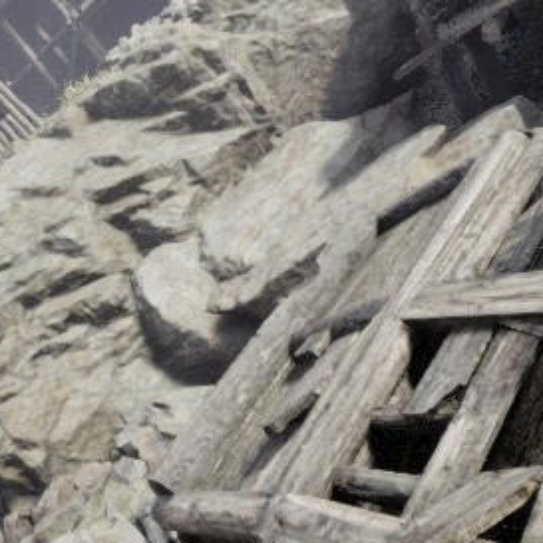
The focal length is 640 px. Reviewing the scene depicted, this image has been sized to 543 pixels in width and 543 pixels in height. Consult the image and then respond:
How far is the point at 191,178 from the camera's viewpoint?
51.8ft

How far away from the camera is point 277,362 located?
278 inches

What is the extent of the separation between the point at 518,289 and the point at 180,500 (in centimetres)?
359

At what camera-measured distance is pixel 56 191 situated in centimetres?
1486

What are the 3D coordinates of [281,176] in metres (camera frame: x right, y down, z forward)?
(0.19, -2.17, 15.49)

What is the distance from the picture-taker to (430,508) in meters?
3.60

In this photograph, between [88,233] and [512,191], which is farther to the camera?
[88,233]

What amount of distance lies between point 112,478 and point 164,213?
20.7ft

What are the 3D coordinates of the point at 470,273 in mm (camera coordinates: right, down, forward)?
(1600, 46, 5293)

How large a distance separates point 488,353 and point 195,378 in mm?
9849

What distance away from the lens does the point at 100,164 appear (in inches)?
608

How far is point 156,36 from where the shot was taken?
17.1m

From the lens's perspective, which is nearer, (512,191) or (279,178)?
(512,191)

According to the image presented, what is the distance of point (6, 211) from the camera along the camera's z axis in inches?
588

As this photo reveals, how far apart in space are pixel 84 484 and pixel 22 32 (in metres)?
23.0

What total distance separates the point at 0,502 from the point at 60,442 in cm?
273

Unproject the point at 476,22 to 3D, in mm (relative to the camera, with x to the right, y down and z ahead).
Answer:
(3315, -3983, 11217)

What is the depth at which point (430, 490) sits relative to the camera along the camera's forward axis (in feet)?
12.6

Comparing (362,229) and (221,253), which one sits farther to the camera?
(221,253)

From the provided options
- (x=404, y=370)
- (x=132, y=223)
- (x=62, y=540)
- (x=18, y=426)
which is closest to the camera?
(x=404, y=370)

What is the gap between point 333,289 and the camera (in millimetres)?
7733

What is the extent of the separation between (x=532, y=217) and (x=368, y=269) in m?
2.06

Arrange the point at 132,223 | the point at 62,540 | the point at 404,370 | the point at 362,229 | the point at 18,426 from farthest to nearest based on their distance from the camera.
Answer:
the point at 132,223
the point at 18,426
the point at 62,540
the point at 362,229
the point at 404,370
